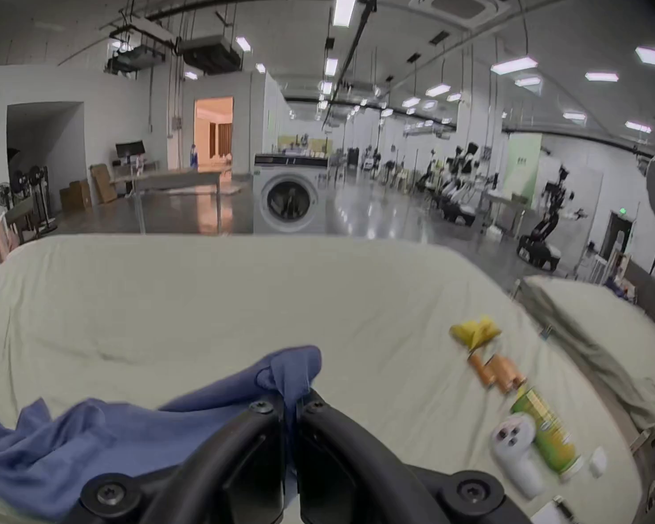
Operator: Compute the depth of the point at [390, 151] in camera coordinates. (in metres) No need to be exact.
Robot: The point at [390, 151] sits about 7.23 m away.
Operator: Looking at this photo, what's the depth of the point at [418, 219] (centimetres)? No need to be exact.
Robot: Somewhere near 430 cm.
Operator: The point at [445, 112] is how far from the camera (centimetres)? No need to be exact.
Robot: I'd say 677 cm.
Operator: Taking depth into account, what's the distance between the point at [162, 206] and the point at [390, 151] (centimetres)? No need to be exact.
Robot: ~642 cm
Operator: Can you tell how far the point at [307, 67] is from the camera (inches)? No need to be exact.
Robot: Depth: 250 in.
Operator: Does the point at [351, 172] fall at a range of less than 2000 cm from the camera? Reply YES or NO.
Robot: YES
